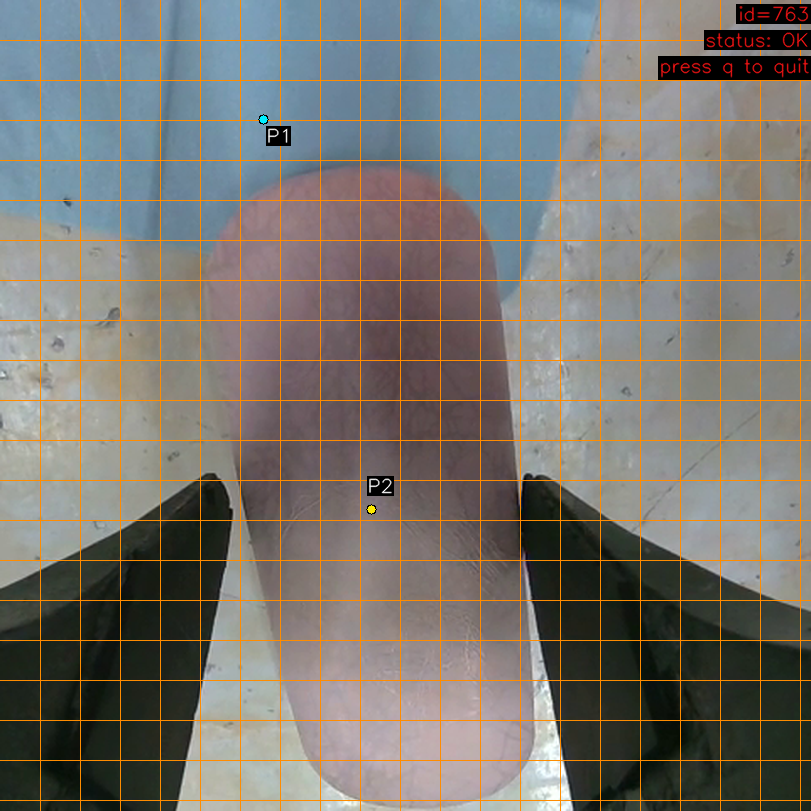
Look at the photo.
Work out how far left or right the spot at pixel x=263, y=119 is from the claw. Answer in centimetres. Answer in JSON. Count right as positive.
{"right_cm": -2.6}

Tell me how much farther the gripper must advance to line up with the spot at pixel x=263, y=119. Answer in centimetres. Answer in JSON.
{"answer_cm": 6.2}

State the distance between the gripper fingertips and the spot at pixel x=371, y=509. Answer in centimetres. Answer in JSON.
{"answer_cm": 1.1}

